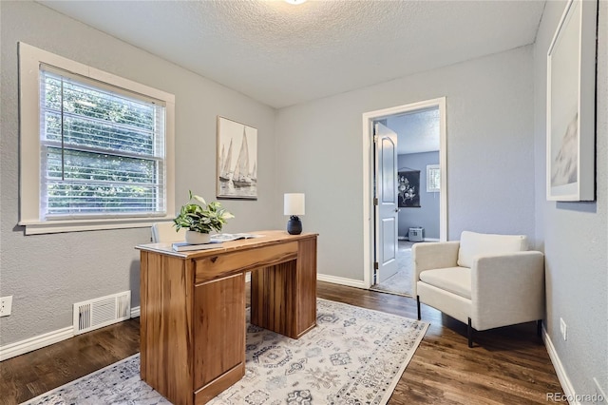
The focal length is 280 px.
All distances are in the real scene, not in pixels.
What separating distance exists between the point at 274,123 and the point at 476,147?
2.80 metres

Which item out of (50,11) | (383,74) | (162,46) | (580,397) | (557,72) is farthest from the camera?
(383,74)

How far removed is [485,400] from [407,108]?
2.78 metres

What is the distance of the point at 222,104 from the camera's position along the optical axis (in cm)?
354

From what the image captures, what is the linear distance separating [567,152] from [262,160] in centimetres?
337

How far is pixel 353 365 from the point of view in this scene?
186cm

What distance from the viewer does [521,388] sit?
63.4 inches

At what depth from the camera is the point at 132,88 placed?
262cm

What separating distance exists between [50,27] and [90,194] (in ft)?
4.28

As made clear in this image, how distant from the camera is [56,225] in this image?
2.17 meters

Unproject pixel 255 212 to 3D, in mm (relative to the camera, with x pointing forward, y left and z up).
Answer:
(4051, 707, -144)

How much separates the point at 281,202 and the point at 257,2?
8.88ft

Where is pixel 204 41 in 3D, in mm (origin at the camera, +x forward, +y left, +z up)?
(2574, 912, 1479)

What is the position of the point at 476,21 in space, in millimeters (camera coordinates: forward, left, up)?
(2295, -1412, 1482)

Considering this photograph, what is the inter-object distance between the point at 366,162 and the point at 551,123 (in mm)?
1910

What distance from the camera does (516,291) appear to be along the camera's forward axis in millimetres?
2070

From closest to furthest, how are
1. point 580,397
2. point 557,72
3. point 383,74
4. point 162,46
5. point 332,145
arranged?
point 580,397 < point 557,72 < point 162,46 < point 383,74 < point 332,145

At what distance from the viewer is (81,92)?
2.34m

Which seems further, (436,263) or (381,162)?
(381,162)

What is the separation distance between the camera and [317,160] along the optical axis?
157 inches

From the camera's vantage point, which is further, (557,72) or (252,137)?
(252,137)

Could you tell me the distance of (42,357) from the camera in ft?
6.37
